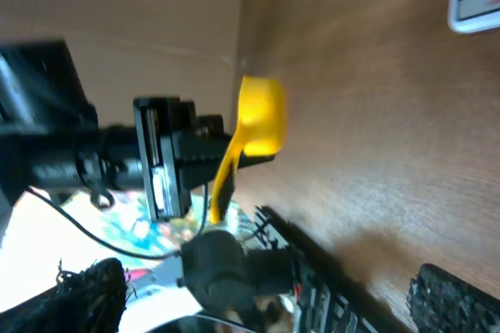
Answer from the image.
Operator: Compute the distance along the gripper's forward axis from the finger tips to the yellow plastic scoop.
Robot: About 145 millimeters, forward only.
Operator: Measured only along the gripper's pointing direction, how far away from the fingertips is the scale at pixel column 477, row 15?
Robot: It's 156 millimeters.
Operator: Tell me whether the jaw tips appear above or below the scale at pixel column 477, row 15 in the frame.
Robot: In the frame, the jaw tips are below the scale at pixel column 477, row 15.
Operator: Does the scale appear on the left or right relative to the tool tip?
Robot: From what I can see, right.
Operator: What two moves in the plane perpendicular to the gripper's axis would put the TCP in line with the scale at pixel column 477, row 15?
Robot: It's 138 millimeters right and 80 millimeters up.
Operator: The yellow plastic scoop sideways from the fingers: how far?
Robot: For the yellow plastic scoop: 9 millimeters left.
